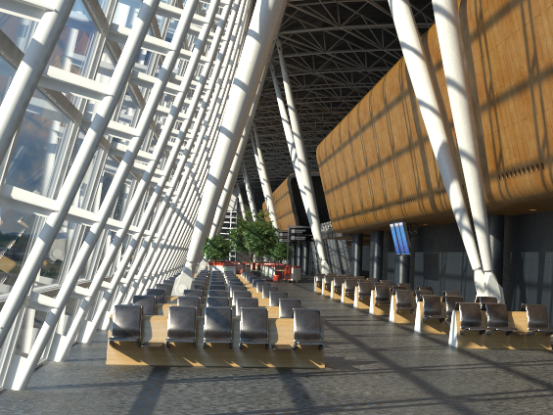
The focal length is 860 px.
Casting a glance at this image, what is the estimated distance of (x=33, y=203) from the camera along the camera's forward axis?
776cm

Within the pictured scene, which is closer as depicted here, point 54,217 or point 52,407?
point 54,217

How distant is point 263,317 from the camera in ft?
42.9

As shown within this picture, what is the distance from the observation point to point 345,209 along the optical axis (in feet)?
143

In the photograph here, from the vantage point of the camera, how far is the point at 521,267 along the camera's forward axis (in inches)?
933

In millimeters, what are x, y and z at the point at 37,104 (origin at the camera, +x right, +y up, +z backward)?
(-2300, 989, -8531)

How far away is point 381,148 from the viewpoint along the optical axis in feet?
106

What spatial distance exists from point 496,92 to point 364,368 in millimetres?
8743

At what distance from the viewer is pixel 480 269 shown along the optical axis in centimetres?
2212

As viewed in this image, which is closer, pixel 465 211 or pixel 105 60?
pixel 105 60

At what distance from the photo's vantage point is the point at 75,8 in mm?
8981

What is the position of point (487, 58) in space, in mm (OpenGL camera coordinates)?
(4738, 3335, -19339)

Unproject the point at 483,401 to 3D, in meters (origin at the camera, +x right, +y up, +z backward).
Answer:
(2.50, -2.34, -10.18)

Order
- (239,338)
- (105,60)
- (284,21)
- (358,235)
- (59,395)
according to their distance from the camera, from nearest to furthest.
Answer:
(59,395), (105,60), (239,338), (358,235), (284,21)

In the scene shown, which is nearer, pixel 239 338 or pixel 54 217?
pixel 54 217

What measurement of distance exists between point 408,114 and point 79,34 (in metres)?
18.9

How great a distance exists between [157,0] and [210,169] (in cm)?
1253

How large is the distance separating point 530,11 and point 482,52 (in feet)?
10.2

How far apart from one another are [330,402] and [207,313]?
365 cm

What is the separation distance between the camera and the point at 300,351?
13037 millimetres

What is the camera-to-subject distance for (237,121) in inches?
791

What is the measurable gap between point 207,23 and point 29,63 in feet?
27.9

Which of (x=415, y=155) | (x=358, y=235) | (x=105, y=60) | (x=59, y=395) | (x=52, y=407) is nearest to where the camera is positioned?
(x=52, y=407)
